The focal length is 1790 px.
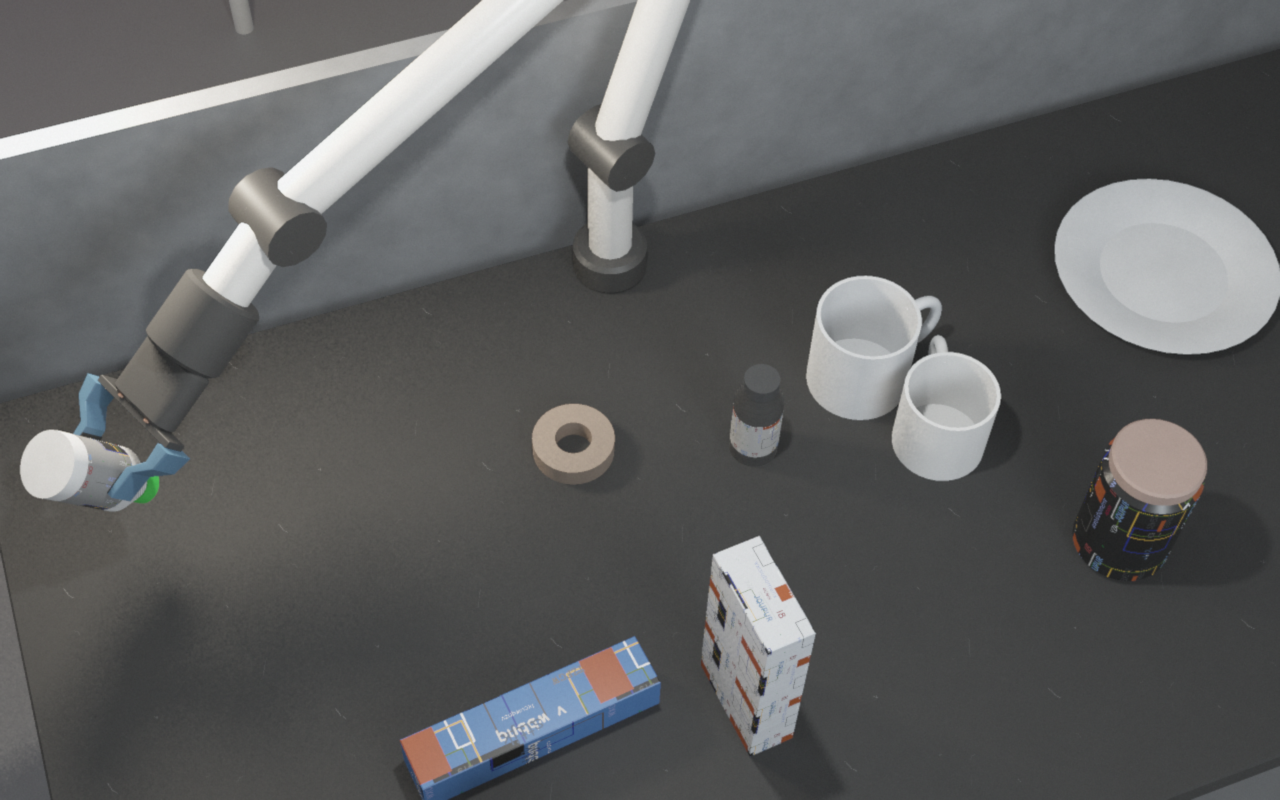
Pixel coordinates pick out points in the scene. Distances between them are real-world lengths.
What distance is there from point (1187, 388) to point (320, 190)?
79.3 centimetres

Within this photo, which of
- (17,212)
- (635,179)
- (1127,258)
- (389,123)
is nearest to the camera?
(389,123)

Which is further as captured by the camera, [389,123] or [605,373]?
[605,373]

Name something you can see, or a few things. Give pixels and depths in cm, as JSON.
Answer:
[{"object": "bottle", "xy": [79, 471], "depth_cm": 132.9}, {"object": "mug", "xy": [865, 331], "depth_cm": 161.6}]

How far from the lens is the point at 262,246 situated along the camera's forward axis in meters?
1.337

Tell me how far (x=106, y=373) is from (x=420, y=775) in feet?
1.703

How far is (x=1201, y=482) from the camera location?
4.574 feet

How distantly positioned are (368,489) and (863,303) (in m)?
0.463

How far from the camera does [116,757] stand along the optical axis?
4.545ft

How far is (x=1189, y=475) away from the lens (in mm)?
1396

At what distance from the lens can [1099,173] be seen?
1.754 m

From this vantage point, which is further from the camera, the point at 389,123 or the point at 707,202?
the point at 707,202

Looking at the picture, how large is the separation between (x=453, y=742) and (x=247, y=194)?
44.2 cm

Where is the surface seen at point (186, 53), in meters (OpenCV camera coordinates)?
(-0.689, -0.526, 2.717)

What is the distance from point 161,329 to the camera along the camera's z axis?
4.404 feet

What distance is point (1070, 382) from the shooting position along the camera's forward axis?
1.609 meters

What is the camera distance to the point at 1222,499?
5.059ft

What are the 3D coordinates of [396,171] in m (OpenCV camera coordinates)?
(-0.210, -0.197, 1.544)
